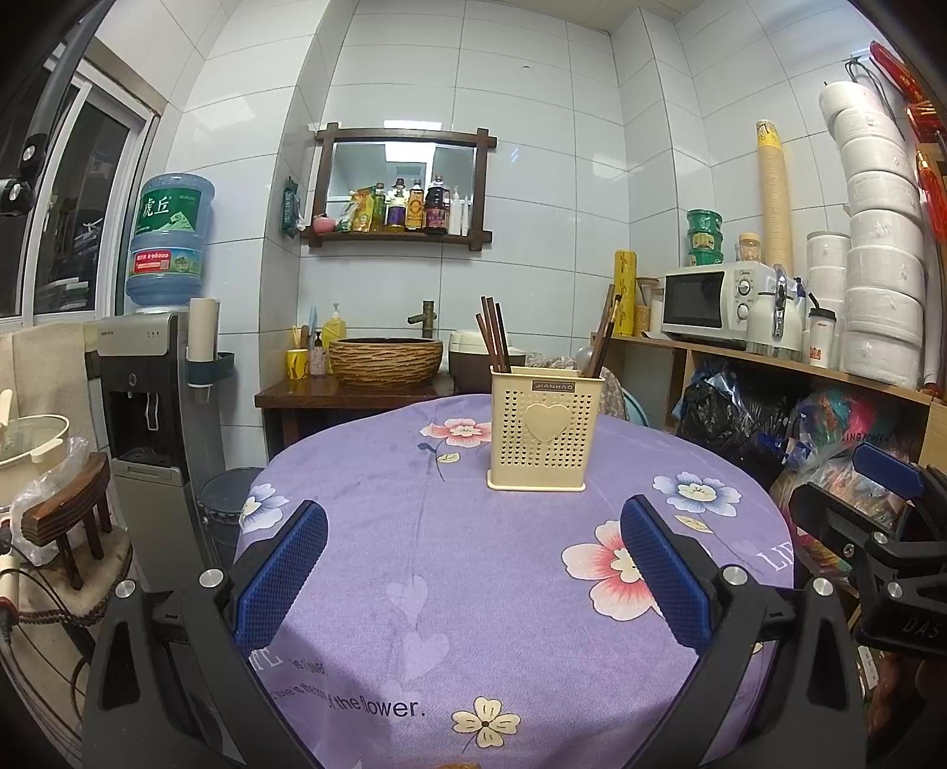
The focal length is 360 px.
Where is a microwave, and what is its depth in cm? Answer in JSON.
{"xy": [708, 300], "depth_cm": 96.9}
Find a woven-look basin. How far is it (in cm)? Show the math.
Location: (360, 361)
Endpoints: (330, 362), (440, 362)
Size in the image = 440 - 330 = 110 px
True size ≈ 34.3 cm
Distance = focal length × true size / size in the image = 360 × 34.3 / 110 = 112.3 cm
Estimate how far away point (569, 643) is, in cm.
21.3
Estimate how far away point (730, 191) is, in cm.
108.1
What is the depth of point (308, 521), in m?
0.095
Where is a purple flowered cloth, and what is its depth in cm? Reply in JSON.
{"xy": [461, 620], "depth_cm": 23.8}
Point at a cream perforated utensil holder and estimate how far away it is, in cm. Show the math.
Location: (544, 409)
Endpoints: (491, 427), (593, 432)
Size in the image = √((593 - 491)² + (432 - 427)²) = 102 px
True size ≈ 13.0 cm
Distance = focal length × true size / size in the image = 360 × 13.0 / 102 = 45.9 cm
